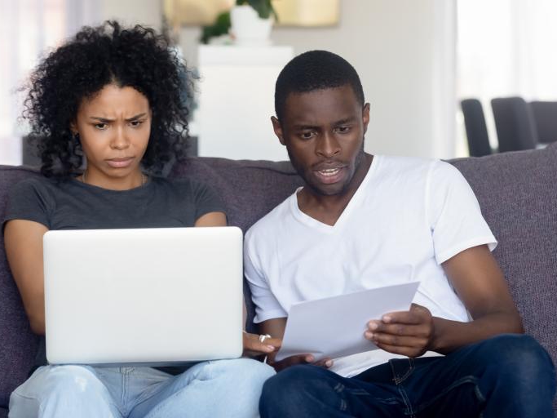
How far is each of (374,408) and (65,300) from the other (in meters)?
0.63

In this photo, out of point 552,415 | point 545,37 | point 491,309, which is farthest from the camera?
point 545,37

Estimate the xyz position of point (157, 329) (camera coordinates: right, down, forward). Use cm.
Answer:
(-19, 19, 287)

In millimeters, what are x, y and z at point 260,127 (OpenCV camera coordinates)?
(-64, -288, 6344)

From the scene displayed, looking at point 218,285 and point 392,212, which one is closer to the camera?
point 218,285

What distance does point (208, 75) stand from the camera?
650cm

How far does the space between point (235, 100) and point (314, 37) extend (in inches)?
169

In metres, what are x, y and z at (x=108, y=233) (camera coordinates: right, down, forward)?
(-0.27, 0.04, 2.82)

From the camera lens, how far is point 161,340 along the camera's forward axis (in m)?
2.88

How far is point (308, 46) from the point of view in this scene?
10.6 meters

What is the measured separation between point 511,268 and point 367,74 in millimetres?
6987

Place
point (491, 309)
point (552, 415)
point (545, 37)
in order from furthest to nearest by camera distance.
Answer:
point (545, 37) > point (491, 309) > point (552, 415)

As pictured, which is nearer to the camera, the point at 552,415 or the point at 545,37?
the point at 552,415

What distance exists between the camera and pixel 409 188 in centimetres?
361

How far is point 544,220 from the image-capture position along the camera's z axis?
3.79 metres

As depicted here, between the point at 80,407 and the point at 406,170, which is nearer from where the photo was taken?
the point at 80,407

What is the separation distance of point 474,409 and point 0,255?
4.09 ft

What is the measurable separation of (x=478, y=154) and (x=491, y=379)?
15.8ft

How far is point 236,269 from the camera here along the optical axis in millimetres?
2893

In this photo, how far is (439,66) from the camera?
10719 millimetres

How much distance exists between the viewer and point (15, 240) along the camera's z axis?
11.7 feet

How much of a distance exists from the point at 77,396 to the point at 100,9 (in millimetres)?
7744

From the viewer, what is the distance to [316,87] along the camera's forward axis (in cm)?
366
